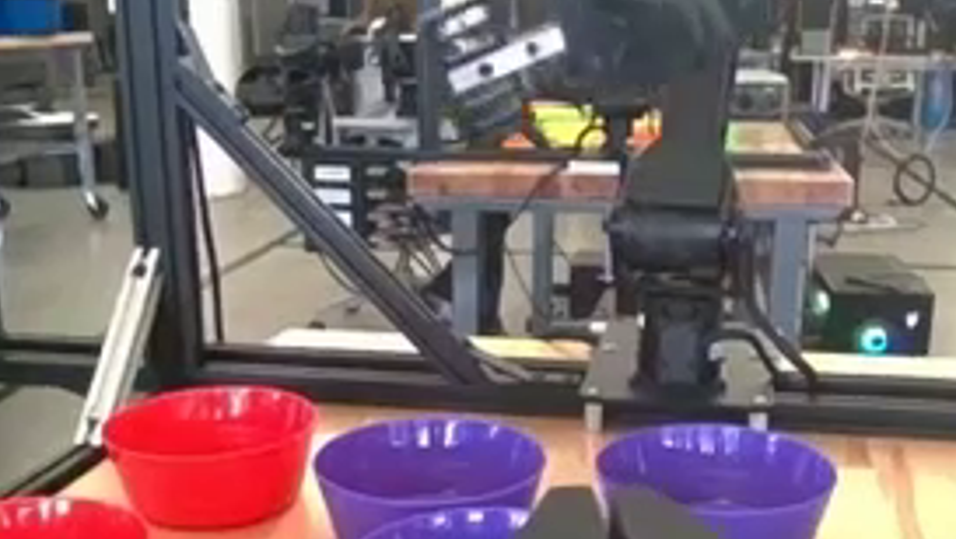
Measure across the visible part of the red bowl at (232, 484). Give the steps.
True span ≈ 12.2 cm
Edges: (110, 456), (306, 456)
Apparent span = 306 − 110 = 196 px
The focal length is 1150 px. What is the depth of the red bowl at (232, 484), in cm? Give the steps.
Distance = focal length × true span ÷ apparent span = 1150 × 12.2 ÷ 196 = 71.6 cm
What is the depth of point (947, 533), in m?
0.707
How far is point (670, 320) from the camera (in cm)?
81.2
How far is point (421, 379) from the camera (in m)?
0.977
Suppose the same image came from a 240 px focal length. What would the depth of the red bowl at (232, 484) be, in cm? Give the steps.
Distance = focal length × true span ÷ apparent span = 240 × 12.2 ÷ 196 = 14.9 cm
